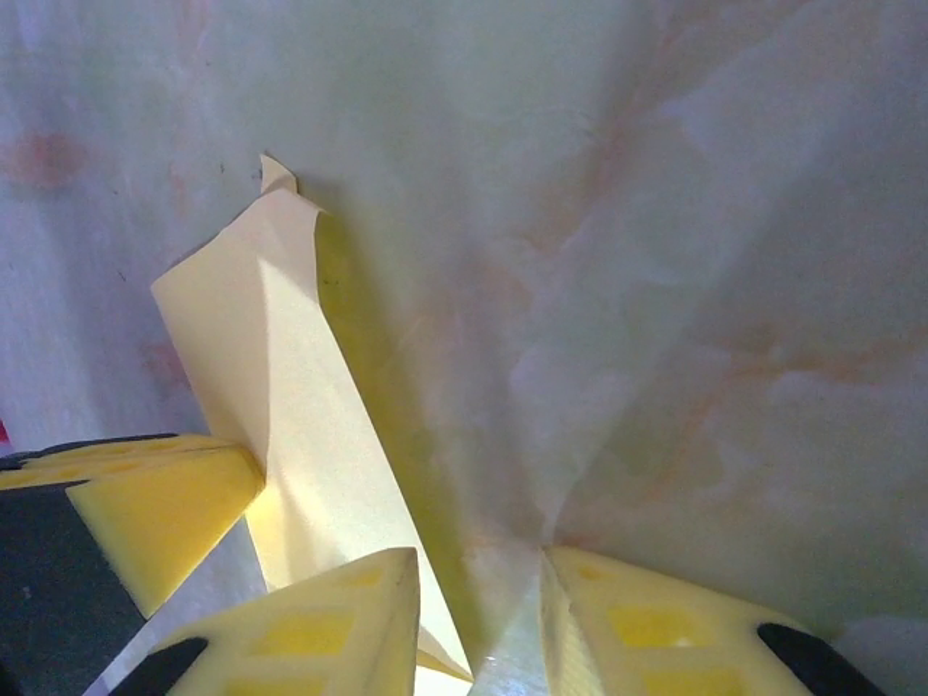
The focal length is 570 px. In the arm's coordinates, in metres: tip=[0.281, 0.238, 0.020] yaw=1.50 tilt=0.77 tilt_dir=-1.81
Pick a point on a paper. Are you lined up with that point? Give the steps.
Paper: at (253, 340)
Spot straight below the gripper: (506, 549)
Gap right in the image ≈ -0.075 m
Gap up in the image ≈ 0.025 m
Image right, in the arm's axes = (cos(yaw), sin(yaw)) = (cos(1.50), sin(1.50)) = (0.071, 0.997)
Image up, in the arm's axes = (-sin(yaw), cos(yaw)) = (-0.997, 0.071)
Move = gap right × image right + gap up × image up = -0.075 × (0.071, 0.997) + 0.025 × (-0.997, 0.071) = (-0.030, -0.073) m
Target = tip + move = (0.281, 0.238) + (-0.030, -0.073) = (0.251, 0.165) m
Length of the move = √((-0.030)² + (-0.073)²) = 0.079 m
Lined up (within 0.02 m)? 0.079 ≥ 0.02, so no
